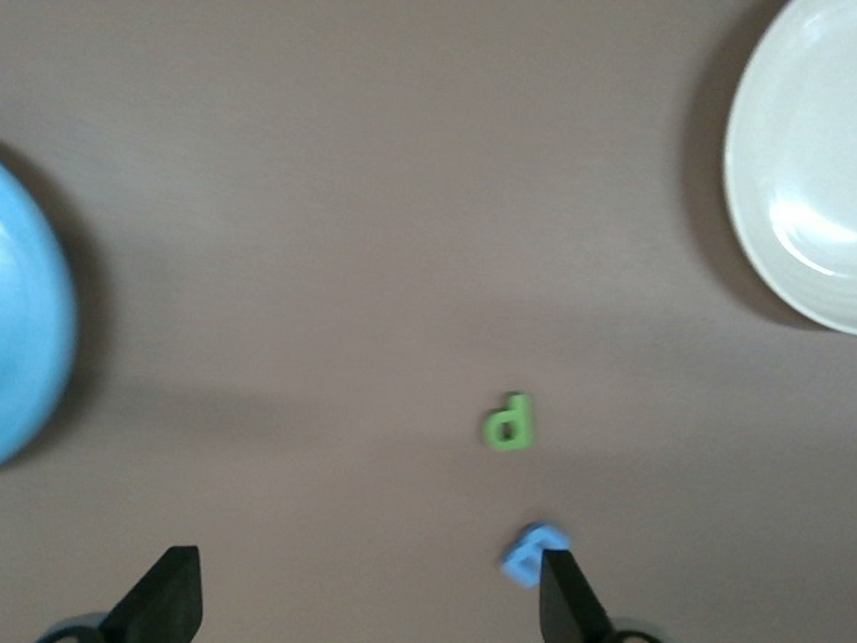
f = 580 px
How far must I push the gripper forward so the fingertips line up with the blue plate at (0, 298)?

14.6 cm.

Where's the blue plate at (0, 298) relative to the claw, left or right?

Left.

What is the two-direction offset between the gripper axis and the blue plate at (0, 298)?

20.5 cm left and 8.4 cm up.

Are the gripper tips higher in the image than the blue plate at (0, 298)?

No.

